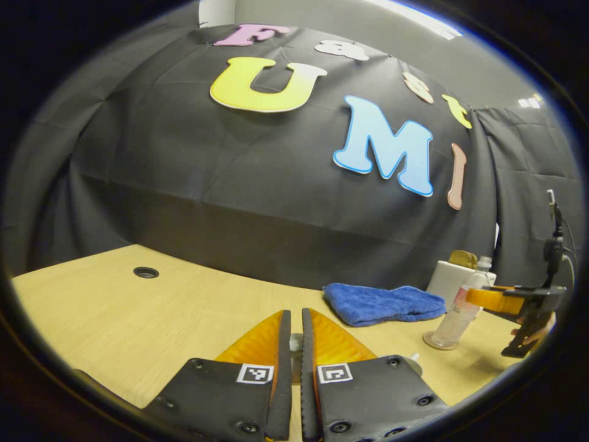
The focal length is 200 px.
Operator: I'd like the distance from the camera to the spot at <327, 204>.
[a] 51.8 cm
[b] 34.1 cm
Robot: a
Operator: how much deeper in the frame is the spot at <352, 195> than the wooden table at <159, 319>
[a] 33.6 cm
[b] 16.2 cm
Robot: a
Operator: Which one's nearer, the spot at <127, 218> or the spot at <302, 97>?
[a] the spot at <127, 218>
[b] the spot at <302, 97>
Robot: a
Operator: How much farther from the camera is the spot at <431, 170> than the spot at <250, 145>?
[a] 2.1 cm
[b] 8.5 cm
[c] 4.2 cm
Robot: b
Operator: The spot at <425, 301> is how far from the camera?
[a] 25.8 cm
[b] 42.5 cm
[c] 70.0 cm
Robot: b
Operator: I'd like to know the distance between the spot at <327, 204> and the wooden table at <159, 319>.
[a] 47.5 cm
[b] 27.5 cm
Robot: a
